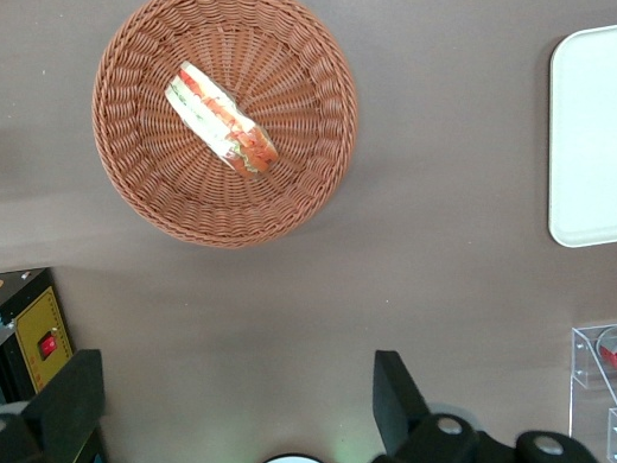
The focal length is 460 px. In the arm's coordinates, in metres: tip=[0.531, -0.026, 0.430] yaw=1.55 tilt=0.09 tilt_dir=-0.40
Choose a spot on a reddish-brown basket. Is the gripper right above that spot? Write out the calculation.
Reddish-brown basket: at (245, 32)
Spot straight below the gripper: (275, 168)
Error right in the picture ≈ -0.032 m
Error up in the picture ≈ 0.158 m
Picture right, in the arm's axes = (cos(yaw), sin(yaw)) = (cos(1.55), sin(1.55)) = (0.021, 1.000)
Picture up, in the arm's axes = (-sin(yaw), cos(yaw)) = (-1.000, 0.021)
Move = error right × picture right + error up × picture up = -0.032 × (0.021, 1.000) + 0.158 × (-1.000, 0.021) = (-0.159, -0.029) m
New position = tip + move = (0.531, -0.026) + (-0.159, -0.029) = (0.372, -0.055) m
Distance to move = √((-0.159)² + (-0.029)²) = 0.162 m
Lined up (within 0.02 m)? 0.162 ≥ 0.02, so no
